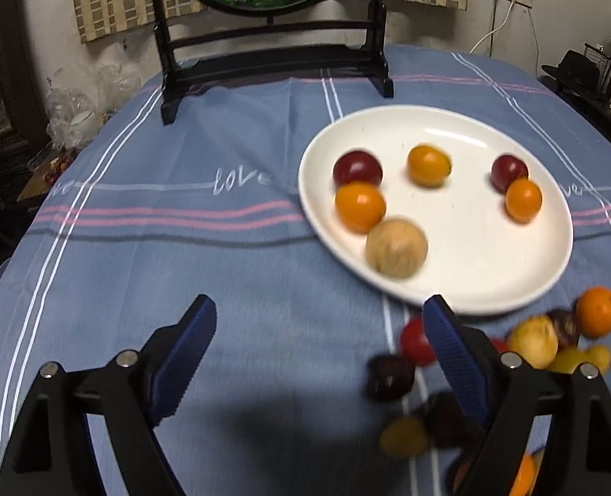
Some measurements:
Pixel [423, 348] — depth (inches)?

Approximately 6.4in.

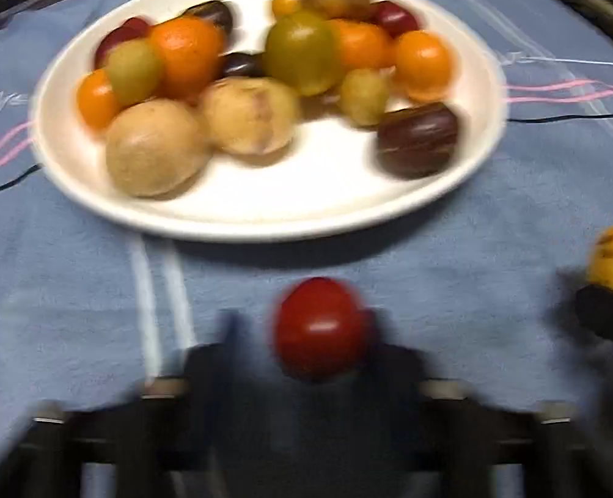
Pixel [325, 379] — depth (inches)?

Approximately 4.3in.

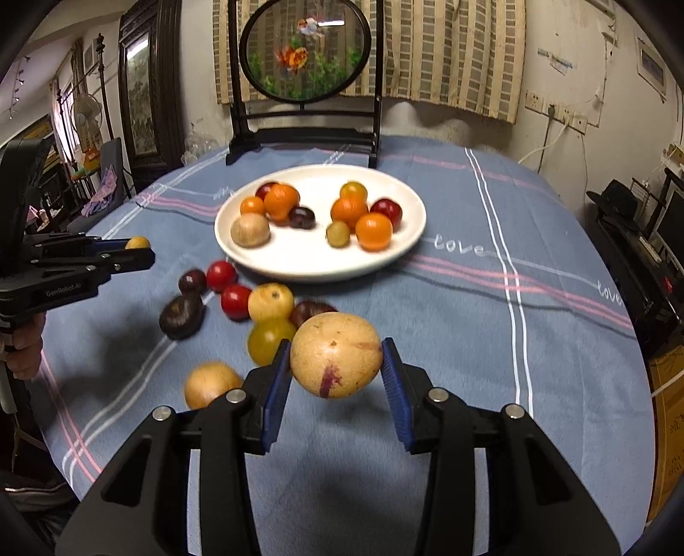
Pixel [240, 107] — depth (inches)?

Approximately 20.4in.

